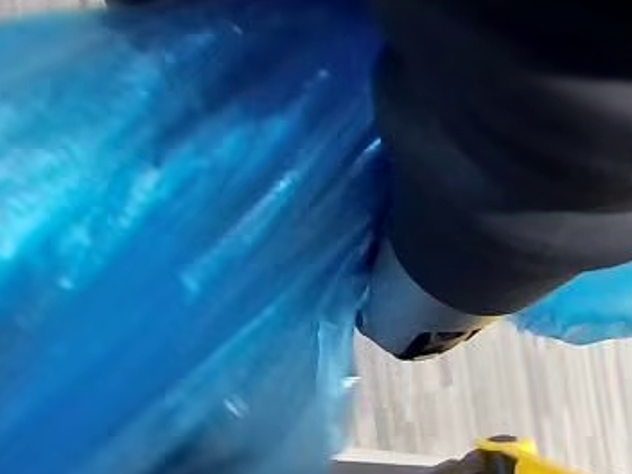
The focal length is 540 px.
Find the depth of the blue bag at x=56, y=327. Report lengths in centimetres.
About 10 centimetres.
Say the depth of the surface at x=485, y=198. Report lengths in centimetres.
7 centimetres from the camera.
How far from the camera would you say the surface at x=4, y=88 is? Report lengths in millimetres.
Approximately 100 millimetres.
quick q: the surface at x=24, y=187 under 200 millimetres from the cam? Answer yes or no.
yes
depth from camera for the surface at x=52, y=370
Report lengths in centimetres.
11 centimetres, roughly.
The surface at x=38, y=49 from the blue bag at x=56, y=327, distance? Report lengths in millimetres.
Estimated: 46 millimetres.
